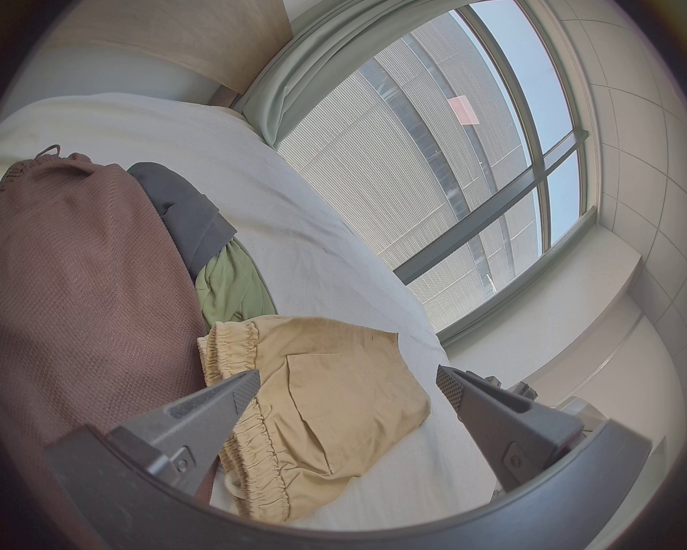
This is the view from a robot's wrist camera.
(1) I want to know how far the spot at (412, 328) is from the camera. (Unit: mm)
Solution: 833mm.
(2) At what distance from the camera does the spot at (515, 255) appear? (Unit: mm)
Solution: 1498mm.
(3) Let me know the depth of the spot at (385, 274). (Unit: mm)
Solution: 1078mm.
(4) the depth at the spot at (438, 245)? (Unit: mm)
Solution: 1413mm.
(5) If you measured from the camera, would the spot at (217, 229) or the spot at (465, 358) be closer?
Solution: The spot at (217, 229).
